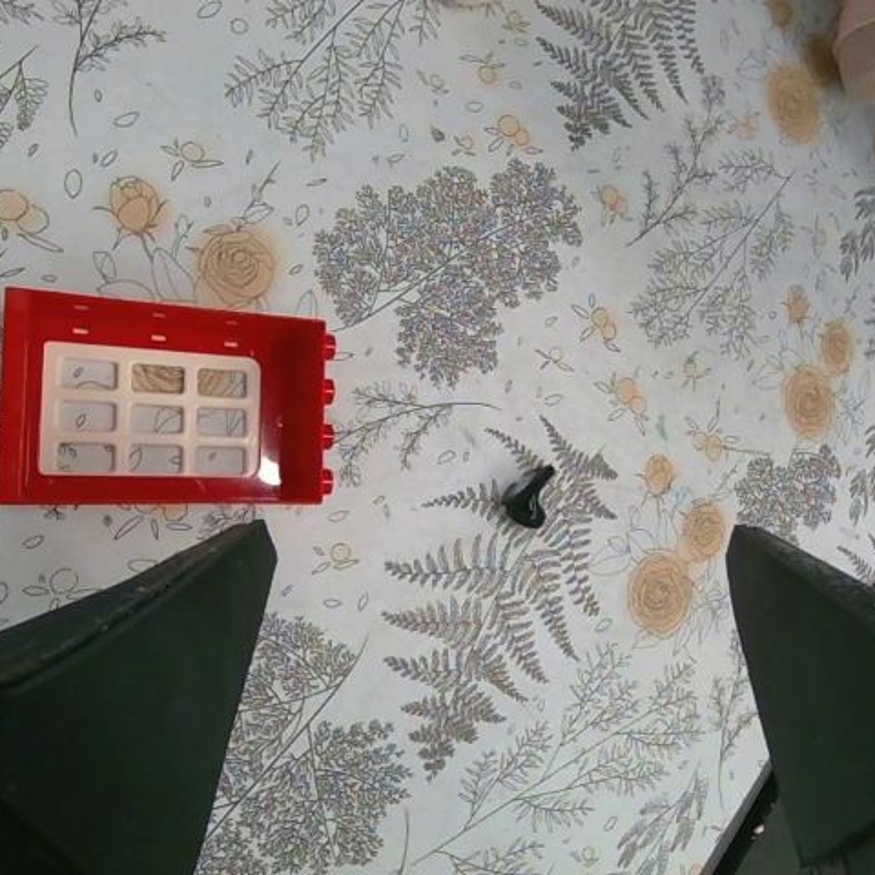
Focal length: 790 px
Figure out the distance from the fingertips to the black earbud seen at <525, 509>. [centimetres]
=> 18.2
